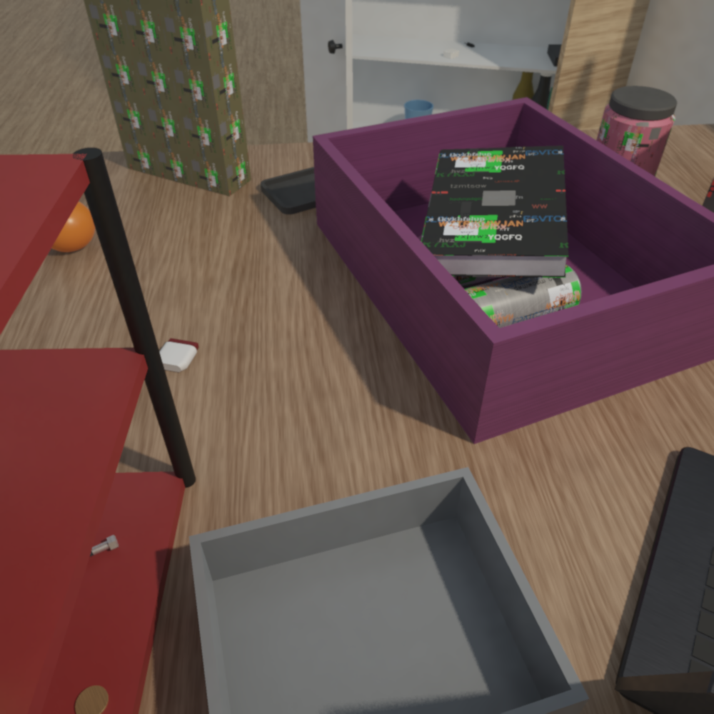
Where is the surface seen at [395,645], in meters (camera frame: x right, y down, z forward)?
(0.026, 0.196, 0.433)

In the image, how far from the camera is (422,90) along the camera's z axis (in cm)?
186.9

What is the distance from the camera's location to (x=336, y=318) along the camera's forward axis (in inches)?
27.25

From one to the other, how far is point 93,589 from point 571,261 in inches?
24.11

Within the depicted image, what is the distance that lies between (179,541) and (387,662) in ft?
0.600

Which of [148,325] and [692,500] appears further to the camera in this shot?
[692,500]

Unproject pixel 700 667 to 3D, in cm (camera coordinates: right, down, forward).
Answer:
(22.3, 20.1, 41.2)

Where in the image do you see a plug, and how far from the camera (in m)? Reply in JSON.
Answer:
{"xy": [178, 354], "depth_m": 0.633}

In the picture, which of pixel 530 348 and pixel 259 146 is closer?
pixel 530 348

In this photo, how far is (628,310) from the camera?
0.527 m

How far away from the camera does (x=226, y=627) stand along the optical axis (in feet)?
1.450

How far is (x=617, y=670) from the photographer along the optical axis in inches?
16.67

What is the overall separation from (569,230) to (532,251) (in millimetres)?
241

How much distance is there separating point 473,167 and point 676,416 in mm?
342

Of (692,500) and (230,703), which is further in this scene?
(692,500)

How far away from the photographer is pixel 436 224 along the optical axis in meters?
0.653

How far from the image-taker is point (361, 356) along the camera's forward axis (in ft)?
2.126

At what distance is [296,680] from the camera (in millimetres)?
417
